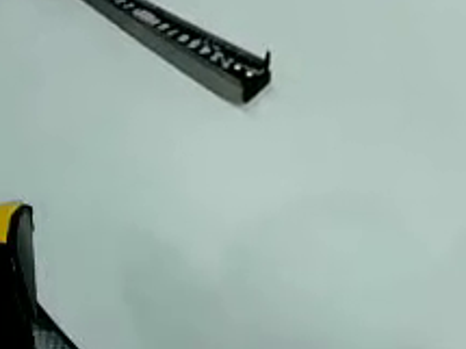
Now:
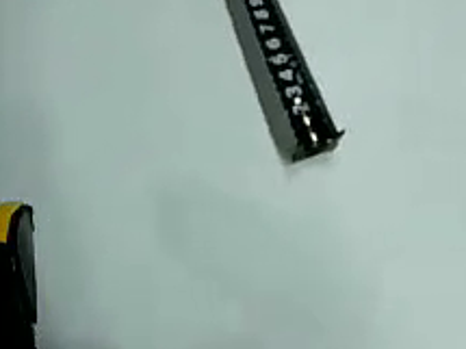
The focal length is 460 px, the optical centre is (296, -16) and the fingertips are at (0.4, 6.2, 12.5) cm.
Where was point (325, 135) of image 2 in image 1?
[257, 68]
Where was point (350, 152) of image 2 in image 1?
[283, 78]
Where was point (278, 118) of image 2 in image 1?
[216, 80]
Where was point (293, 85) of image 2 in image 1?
[214, 53]
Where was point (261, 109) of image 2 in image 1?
[197, 83]
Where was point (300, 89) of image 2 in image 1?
[220, 53]
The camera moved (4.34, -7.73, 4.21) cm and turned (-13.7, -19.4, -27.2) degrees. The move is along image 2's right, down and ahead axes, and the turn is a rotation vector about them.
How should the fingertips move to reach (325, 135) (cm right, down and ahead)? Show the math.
In image 1: (257, 68)
Lens distortion: small
With the camera's turn undone = (257, 68) rotated by (13.7, 19.4, 27.2) degrees = (401, -29)
Shift in y = -29 - 135 = -164 px
Pixels from centre = -29 - (-16) = -13 px
Depth = (focal length × move down - pixels from centre × move ahead) / shift = (460 × (-7.73) - (-13) × 4.21) / (-164) = (-3555.8 - (-54.73)) / (-164) = -3501.07 / (-164) = 21.3 cm
Right of the camera ≈ 1.4 cm
Down from the camera ≈ 7.3 cm
From the fingertips = (right, down, depth) - fingertips = (1.4, 7.3, 21.3) - (0.4, 6.2, 12.5) = (1.0, 1.1, 8.8) cm
Would the fingertips close on that exact spot? no
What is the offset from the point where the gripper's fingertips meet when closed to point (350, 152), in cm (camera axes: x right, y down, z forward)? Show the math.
In image 1: (283, 78)
Lens distortion: small
With the camera's turn undone = (283, 78) rotated by (13.7, 19.4, 27.2) degrees = (420, -8)
Shift in y = -8 - 152 = -160 px
Pixels from centre = -8 - (-16) = 8 px
Depth = (focal length × move down - pixels from centre × move ahead) / shift = (460 × (-7.73) - 8 × 4.21) / (-160) = (-3555.8 - 33.68) / (-160) = -3589.48 / (-160) = 22.4 cm
Right of the camera ≈ 2.7 cm
Down from the camera ≈ 8.6 cm
From the fingertips = (right, down, depth) - fingertips = (2.7, 8.6, 22.4) - (0.4, 6.2, 12.5) = (2.3, 2.4, 9.9) cm
Would the fingertips close on that exact spot? no
